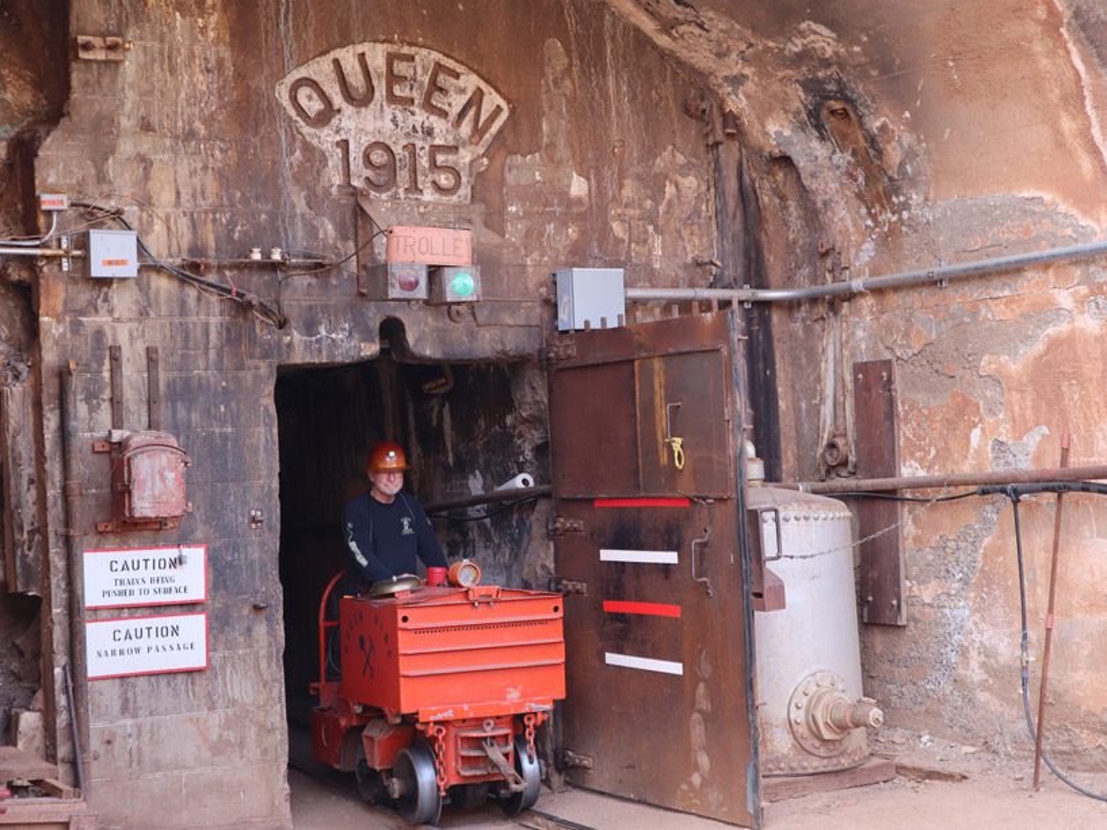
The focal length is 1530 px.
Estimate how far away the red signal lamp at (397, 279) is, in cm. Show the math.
Opposite edges: (367, 281), (429, 281)
Physical span ≈ 31.0 cm
Apparent span = 429 - 367 = 62 px
Distance from the camera = focal length · physical span / apparent span = 1530 · 31.0 / 62 = 765.0 cm
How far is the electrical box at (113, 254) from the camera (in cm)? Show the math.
Opposite edges: (87, 249), (139, 249)
Physical span ≈ 23.6 cm
Apparent span = 139 - 87 = 52 px
Distance from the camera = focal length · physical span / apparent span = 1530 · 23.6 / 52 = 694.4 cm
